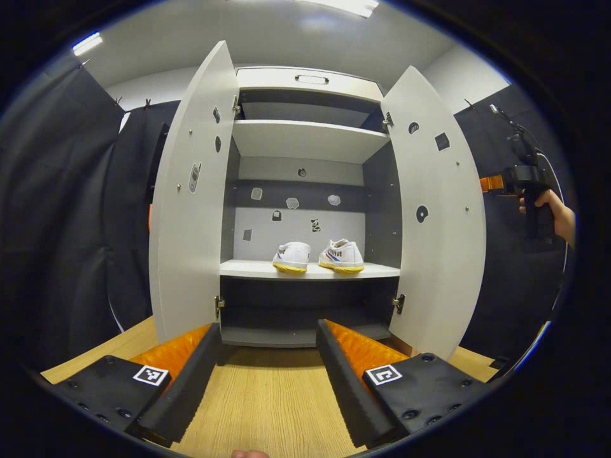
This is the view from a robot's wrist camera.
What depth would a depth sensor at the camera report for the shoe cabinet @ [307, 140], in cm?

Depth: 57.0 cm.

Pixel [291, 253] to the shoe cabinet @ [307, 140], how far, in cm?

I'd say 39.9 cm.

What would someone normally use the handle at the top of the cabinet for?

It is used to pull open the front panel or drawer it is attached to.

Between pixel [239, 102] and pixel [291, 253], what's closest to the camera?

Pixel [291, 253] is closer to the camera.

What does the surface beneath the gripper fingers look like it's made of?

Light wood or a wood-look material

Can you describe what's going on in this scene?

A white cabinet stands with both doors open, and a pair of white shoes with yellow soles sits on one of its shelves. Two black and orange gripper fingers reach in from the bottom of the view, and dark curtains hang on both sides. At the right, a person's hand holds another black and orange device.

